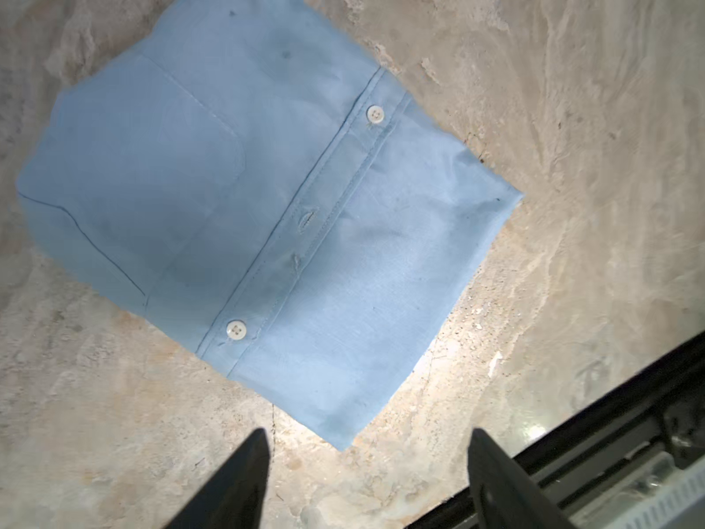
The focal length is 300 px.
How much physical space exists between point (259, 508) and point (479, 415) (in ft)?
0.751

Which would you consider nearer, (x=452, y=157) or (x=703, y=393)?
(x=452, y=157)

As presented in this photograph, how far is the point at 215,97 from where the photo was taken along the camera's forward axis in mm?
179

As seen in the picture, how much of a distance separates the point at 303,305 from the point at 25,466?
210 millimetres

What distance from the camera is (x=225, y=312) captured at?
185 mm

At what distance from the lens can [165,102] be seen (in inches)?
6.72

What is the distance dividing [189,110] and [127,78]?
0.031 m

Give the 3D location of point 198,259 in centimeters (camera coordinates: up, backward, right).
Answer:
(0.3, -18.1, -9.1)

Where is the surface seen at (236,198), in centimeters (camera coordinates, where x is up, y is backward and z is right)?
(3.7, -18.3, -6.9)

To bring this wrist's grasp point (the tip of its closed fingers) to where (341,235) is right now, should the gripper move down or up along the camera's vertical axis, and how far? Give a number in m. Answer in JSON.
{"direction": "up", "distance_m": 0.070}

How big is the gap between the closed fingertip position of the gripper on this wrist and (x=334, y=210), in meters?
0.133

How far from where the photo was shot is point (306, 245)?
0.631 ft

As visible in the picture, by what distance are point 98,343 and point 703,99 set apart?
58.2 centimetres

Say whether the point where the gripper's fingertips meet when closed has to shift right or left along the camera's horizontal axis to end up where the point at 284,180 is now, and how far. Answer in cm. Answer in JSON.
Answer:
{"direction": "left", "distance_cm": 4.6}

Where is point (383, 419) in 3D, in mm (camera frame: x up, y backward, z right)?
(-121, -244, 27)

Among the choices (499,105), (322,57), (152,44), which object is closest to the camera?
(152,44)

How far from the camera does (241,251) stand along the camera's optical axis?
7.28 inches

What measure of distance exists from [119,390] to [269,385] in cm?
10.7

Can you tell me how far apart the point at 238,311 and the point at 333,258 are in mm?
66

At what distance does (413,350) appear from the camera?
0.209m

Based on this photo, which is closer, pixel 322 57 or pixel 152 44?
pixel 152 44

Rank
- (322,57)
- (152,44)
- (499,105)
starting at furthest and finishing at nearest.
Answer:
(499,105) > (322,57) > (152,44)

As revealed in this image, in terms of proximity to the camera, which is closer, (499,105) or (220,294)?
(220,294)

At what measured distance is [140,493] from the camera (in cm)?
21.7

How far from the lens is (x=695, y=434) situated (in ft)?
0.922

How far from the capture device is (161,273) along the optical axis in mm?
178

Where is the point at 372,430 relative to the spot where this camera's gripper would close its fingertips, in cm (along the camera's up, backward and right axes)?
(-7.6, -15.0, 1.3)
